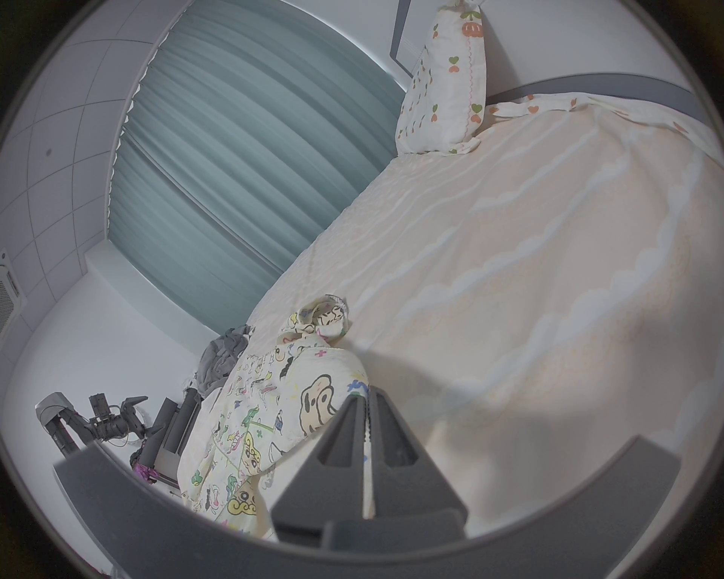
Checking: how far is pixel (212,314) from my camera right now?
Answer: Roughly 212.0 cm from the viewpoint.
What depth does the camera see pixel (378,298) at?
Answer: 21.4 cm from the camera.
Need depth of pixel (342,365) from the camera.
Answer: I'd estimate 12.4 cm.
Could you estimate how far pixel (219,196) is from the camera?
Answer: Depth: 129.1 cm.
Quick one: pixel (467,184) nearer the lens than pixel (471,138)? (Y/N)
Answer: Y
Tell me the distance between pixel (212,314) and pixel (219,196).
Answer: Best guess: 154.8 cm.
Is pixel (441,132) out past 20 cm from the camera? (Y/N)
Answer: Y
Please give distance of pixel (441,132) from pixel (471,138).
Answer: Looks like 6.8 cm.
